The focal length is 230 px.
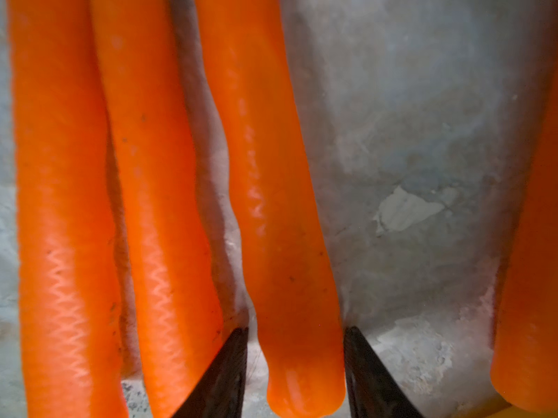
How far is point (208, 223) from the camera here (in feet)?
0.261

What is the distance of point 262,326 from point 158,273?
3.5 centimetres

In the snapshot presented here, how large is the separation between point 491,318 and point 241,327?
104 mm

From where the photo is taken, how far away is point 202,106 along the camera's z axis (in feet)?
0.218

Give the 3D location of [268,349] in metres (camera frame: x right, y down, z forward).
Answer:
(-0.003, 0.044, 0.079)

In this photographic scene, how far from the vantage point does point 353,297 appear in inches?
3.57

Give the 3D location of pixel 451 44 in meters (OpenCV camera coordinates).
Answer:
(0.045, -0.040, 0.058)

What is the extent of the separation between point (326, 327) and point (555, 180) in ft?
0.248

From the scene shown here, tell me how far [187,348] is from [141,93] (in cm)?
6.9

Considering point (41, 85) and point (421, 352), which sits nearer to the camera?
point (41, 85)

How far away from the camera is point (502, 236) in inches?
3.10

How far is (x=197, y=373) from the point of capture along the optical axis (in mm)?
79

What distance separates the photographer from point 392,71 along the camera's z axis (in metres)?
0.061

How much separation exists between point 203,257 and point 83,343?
43mm

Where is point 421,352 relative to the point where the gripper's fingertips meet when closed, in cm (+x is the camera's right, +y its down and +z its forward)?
(5.8, 1.0, 0.7)

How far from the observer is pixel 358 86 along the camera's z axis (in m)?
0.063

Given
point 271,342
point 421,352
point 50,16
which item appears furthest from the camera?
point 421,352

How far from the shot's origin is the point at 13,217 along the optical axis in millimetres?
80

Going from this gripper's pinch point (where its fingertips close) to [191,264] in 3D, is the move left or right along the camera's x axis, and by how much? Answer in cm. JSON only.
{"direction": "left", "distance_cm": 3.2}

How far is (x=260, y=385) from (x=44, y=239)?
0.099 metres

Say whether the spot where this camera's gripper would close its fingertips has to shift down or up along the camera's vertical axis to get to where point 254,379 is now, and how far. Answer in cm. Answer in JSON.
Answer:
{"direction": "down", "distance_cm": 2.4}

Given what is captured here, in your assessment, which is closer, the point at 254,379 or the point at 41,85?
the point at 41,85

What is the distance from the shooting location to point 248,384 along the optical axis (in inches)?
4.40

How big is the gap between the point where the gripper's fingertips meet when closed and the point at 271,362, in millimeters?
17

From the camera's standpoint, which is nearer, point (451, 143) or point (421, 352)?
point (451, 143)

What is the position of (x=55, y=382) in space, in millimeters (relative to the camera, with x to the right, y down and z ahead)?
(-68, 49, 75)

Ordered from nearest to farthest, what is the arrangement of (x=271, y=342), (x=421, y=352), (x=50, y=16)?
(x=50, y=16) → (x=271, y=342) → (x=421, y=352)
